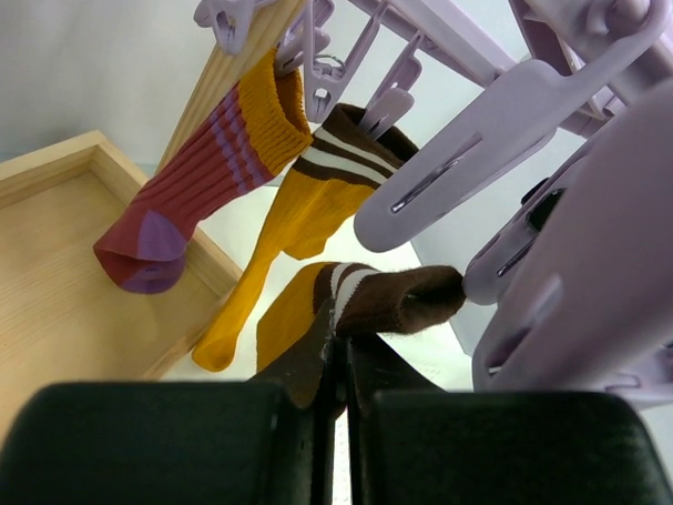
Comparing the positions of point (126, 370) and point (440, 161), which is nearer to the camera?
point (440, 161)

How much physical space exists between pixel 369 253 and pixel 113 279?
15.23 inches

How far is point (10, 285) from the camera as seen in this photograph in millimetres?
386

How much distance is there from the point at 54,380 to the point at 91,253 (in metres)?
0.130

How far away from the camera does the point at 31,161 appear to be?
1.337 feet

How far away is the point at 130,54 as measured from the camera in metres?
0.421

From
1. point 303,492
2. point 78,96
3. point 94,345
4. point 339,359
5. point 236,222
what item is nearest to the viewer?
point 303,492

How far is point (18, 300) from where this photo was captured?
38.4 cm

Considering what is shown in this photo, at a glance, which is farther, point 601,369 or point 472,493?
point 601,369

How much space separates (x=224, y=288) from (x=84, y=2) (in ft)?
0.948

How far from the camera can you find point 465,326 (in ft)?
2.506

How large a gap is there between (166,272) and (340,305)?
1.198 ft

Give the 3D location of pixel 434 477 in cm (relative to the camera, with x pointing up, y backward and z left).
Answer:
(-1.6, -3.0, -0.7)

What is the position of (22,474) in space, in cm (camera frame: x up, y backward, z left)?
(-1.6, -3.1, 2.2)

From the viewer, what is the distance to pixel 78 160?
1.482ft

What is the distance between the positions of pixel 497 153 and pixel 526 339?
5.2 centimetres

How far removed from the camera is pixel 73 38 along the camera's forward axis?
0.388 metres

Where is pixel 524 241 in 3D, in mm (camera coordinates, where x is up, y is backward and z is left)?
(3, -130, -57)

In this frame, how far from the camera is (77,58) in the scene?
405 millimetres

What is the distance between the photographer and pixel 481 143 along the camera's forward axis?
0.109m

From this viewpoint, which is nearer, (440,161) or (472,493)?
(472,493)

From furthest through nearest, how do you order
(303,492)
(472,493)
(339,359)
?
(339,359), (303,492), (472,493)

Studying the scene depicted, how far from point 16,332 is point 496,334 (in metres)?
0.420
